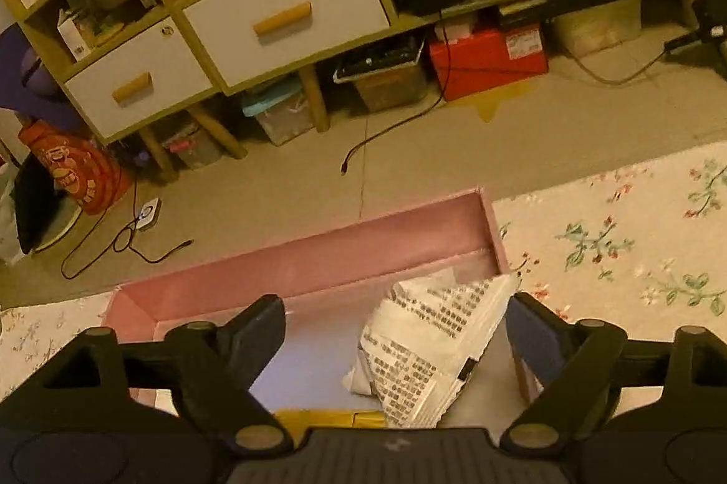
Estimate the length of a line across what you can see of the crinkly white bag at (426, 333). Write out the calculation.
Real size ~ 4.6 cm
Endpoints: (378, 306), (478, 363)
Apparent size = sqrt((478 - 378)**2 + (363 - 306)**2) = 115 px
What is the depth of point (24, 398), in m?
0.051
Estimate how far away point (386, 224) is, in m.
0.250
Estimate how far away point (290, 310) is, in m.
0.278
